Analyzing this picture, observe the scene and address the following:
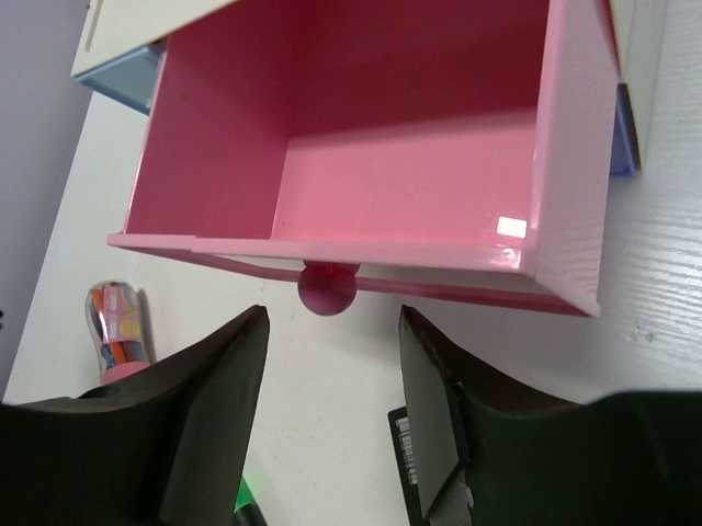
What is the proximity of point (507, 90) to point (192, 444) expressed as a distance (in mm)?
148

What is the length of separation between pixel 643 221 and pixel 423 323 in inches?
5.20

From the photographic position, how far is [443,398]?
8.6 centimetres

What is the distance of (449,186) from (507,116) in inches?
1.24

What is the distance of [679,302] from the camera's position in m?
0.177

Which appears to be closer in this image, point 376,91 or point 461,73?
point 461,73

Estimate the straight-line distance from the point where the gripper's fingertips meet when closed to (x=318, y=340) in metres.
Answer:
0.147

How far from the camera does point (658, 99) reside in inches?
7.73

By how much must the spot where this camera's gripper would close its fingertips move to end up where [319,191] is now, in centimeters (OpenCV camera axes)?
(-0.8, -5.3, 5.0)

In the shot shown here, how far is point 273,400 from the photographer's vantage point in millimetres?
306

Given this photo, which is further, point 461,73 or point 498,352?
point 498,352

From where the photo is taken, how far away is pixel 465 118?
16.1 centimetres

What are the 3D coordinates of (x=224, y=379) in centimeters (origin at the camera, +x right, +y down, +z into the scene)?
(-3.0, 2.6, 10.1)

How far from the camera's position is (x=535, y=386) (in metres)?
0.204

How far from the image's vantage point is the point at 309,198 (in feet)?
0.664

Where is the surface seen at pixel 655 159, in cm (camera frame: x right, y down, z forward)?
(13.8, -5.0, 19.2)

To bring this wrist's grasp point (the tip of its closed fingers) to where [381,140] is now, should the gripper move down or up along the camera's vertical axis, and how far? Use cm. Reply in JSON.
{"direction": "up", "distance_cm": 7.1}

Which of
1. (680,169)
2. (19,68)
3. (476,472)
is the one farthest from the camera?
(19,68)

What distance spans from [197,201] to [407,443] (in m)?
0.159

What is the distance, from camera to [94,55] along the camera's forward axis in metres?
0.199

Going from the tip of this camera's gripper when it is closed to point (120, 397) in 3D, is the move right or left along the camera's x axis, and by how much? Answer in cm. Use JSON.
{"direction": "left", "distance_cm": 3.3}

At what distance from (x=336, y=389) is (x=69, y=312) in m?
0.464

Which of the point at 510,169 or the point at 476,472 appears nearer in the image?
the point at 476,472

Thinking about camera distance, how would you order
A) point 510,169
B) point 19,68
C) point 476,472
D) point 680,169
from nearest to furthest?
1. point 476,472
2. point 510,169
3. point 680,169
4. point 19,68

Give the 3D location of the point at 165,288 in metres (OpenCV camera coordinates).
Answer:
(-0.185, 0.019, 0.426)

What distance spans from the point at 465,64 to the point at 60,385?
0.599 metres

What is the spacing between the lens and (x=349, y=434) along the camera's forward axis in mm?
262
